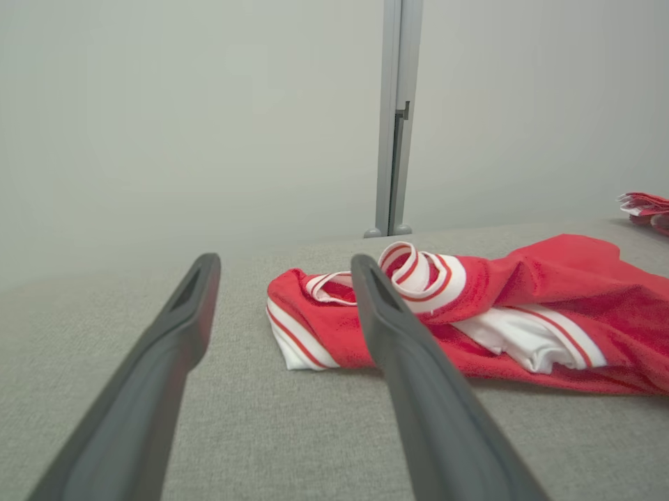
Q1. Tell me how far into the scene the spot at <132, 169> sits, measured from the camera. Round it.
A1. about 61 centimeters

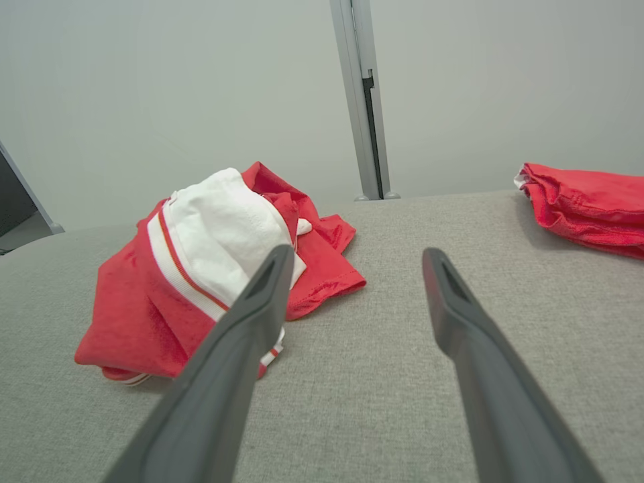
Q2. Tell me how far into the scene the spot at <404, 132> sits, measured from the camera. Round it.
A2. about 64 centimeters

